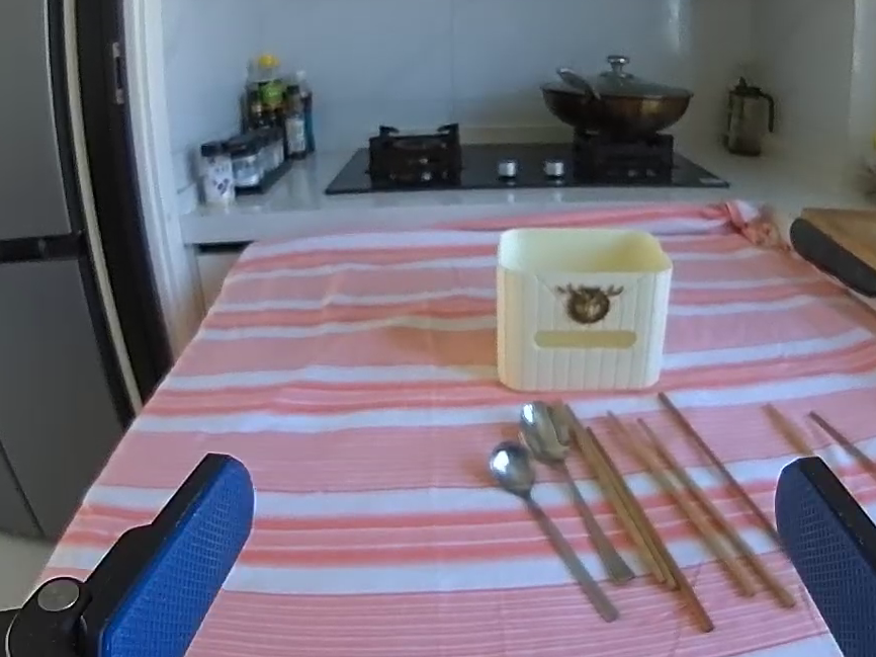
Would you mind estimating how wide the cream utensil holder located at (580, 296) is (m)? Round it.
approx. 0.16 m
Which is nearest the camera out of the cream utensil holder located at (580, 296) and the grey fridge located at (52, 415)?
the cream utensil holder
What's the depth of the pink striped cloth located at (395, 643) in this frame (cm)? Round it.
approx. 33 cm
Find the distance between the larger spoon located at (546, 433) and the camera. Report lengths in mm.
approx. 512 mm
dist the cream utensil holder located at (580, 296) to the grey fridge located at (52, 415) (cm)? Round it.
approx. 114 cm
